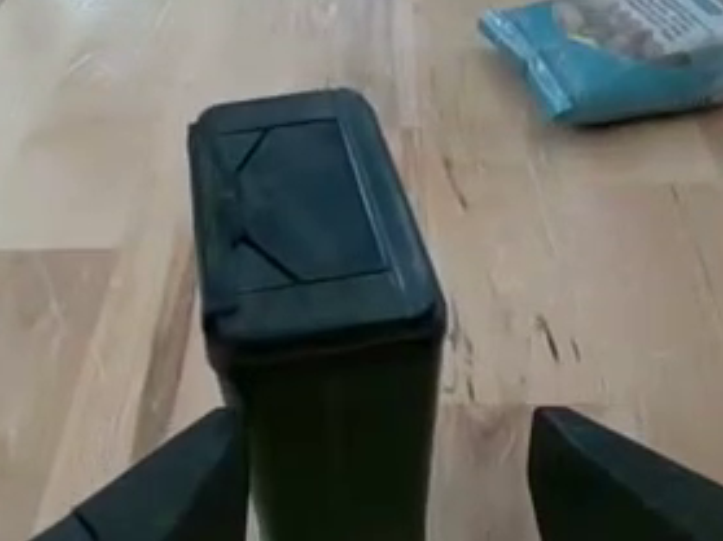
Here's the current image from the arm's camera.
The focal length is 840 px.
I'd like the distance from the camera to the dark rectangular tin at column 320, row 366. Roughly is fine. 103mm, roughly.
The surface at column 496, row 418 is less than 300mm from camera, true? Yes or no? yes
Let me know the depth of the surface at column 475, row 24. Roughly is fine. Close to 338mm.
